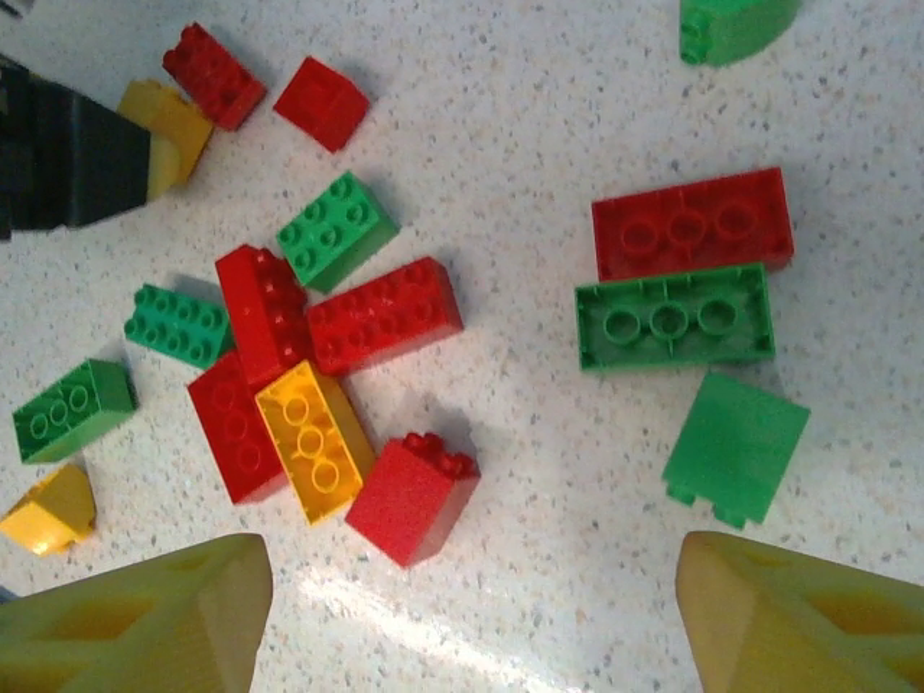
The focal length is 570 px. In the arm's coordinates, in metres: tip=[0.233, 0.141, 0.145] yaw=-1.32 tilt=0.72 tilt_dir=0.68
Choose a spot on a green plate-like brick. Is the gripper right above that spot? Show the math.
Green plate-like brick: pixel (672, 318)
Where the gripper would land: (591, 503)
Offset right in the image: about 0.034 m
Offset up in the image: about 0.066 m
Image right, in the arm's axes = (cos(yaw), sin(yaw)) = (cos(-1.32), sin(-1.32)) = (0.248, -0.969)
Image up, in the arm's axes = (-sin(yaw), cos(yaw)) = (0.969, 0.248)
Move = offset right * image right + offset up * image up = 0.034 * (0.248, -0.969) + 0.066 * (0.969, 0.248) = (0.072, -0.017) m
New position = tip + move = (0.233, 0.141) + (0.072, -0.017) = (0.305, 0.124) m
Distance to move = sqrt(0.072^2 + (-0.017)^2) = 0.074 m
Lined up (within 0.02 m)? 0.074 >= 0.02, so no
